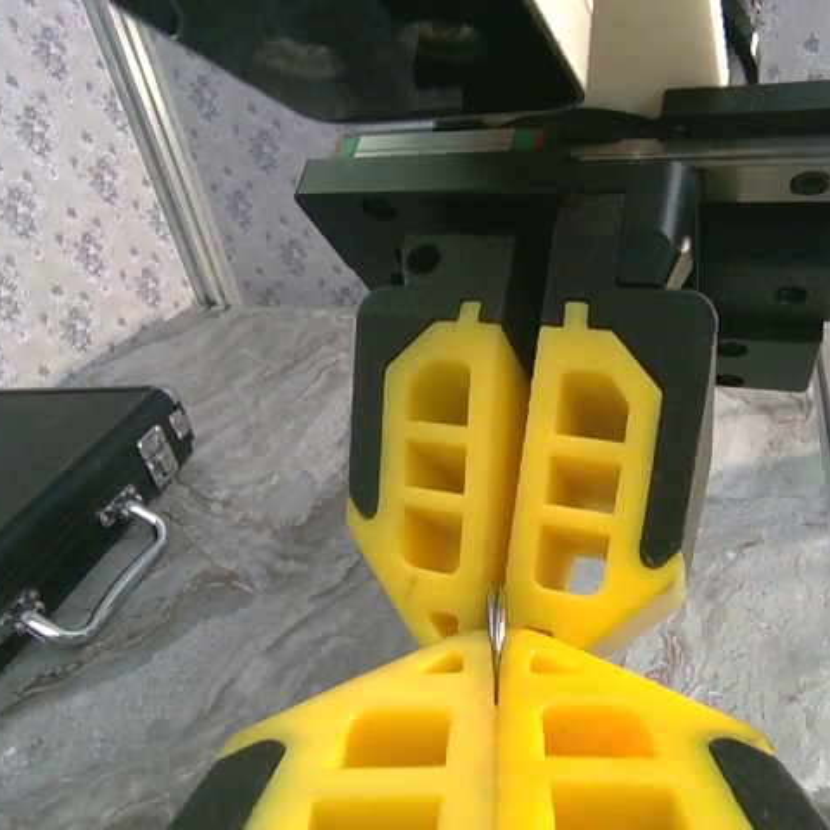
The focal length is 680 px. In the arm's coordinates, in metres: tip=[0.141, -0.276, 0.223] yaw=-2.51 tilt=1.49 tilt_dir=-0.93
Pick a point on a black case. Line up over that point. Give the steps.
Black case: pixel (23, 504)
Where the gripper would land: below the image
Offset right in the image ≈ -0.301 m
Offset up in the image ≈ 0.254 m
Image right, in the arm's axes = (cos(yaw), sin(yaw)) = (cos(-2.51), sin(-2.51)) = (-0.807, -0.590)
Image up, in the arm's axes = (-sin(yaw), cos(yaw)) = (0.590, -0.807)
Move = offset right × image right + offset up × image up = -0.301 × (-0.807, -0.590) + 0.254 × (0.590, -0.807) = (0.393, -0.027) m
New position = tip + move = (0.141, -0.276) + (0.393, -0.027) = (0.534, -0.303) m
Length of the move = √(0.393² + (-0.027)²) = 0.394 m
Lined up before the move (within 0.02 m)? 0.394 ≥ 0.02, so no
